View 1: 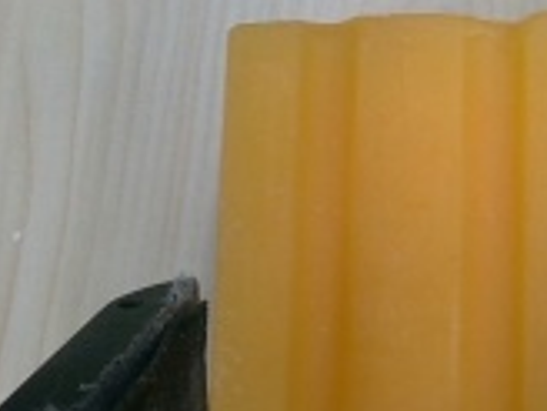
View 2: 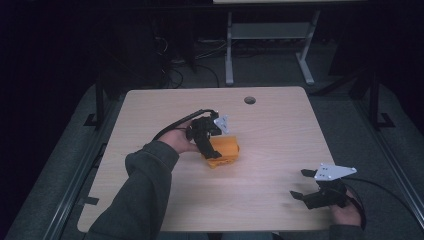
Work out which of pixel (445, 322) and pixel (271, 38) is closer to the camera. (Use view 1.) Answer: Pixel (445, 322) is the nearer one.
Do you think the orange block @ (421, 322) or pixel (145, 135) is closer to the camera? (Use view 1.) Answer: The orange block @ (421, 322) is closer.
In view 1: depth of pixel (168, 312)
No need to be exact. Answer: That's 9 centimetres.
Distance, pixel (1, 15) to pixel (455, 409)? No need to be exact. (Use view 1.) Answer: 22 centimetres or so.
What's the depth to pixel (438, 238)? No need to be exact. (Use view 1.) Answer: I'd estimate 12 centimetres.
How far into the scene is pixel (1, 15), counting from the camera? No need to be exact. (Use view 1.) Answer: I'd say 27 centimetres.
